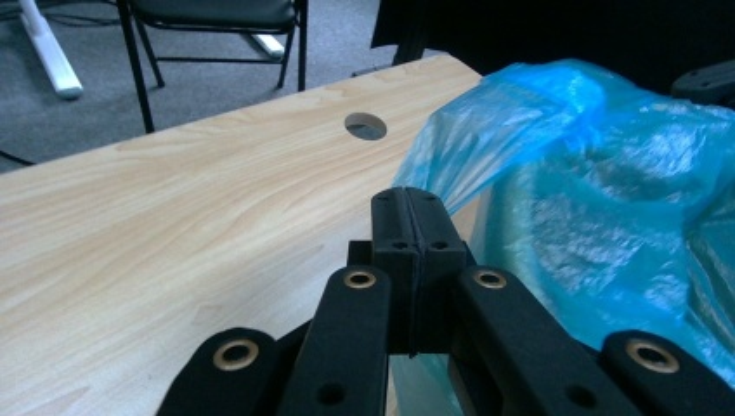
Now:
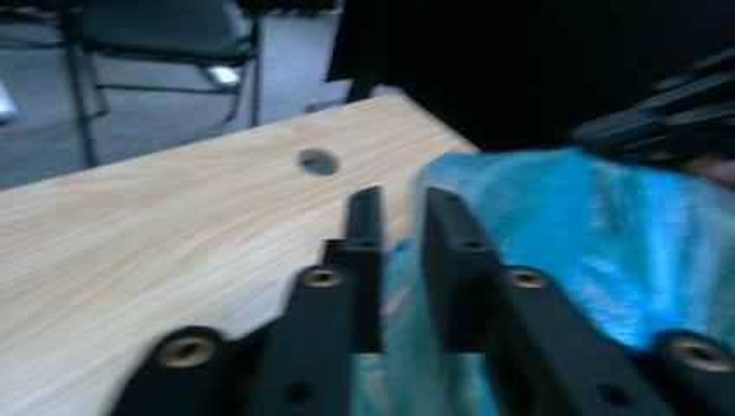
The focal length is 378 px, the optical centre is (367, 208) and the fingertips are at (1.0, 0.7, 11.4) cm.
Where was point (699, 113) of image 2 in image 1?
out of view
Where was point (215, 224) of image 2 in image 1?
[265, 188]
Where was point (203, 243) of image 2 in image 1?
[254, 206]
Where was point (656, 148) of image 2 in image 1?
out of view
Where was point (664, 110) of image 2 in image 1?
out of view
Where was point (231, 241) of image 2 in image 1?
[280, 205]
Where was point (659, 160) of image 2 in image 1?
out of view
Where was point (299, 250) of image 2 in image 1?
[346, 215]
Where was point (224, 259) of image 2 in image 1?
[274, 221]
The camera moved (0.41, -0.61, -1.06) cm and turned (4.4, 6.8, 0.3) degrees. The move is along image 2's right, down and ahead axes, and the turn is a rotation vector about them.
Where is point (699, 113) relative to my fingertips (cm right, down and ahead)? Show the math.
Match in image 1: out of view, so can't triangulate
Depth ≈ 20.7 cm
Right of the camera ≈ 18.4 cm
Down from the camera ≈ -5.3 cm
From the fingertips = (right, down, depth) - fingertips = (18.4, -5.3, 20.7) - (1.0, 0.7, 11.4) = (17.4, -6.0, 9.3) cm
Between the fingers? no
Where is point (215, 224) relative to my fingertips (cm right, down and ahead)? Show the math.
Match in image 1: (265, 188)
Lens distortion: small
Corrected for the turn = (265, 188) rotated by (-4.4, -6.8, -0.3) degrees = (215, 218)
Parallax in y = 218 - 224 = -6 px, too small to triangulate
Depth ≈ 34.0 cm
Right of the camera = (x - centre x) × depth / focal length = (215 - 367) × 34.0 / 378 = -13.7 cm
Down from the camera = (y - centre y) × depth / focal length = (224 - 208) × 34.0 / 378 = 1.4 cm
From the fingertips = (right, down, depth) - fingertips = (-13.7, 1.4, 34.0) - (1.0, 0.7, 11.4) = (-14.7, 0.7, 22.6) cm
Between the fingers? no
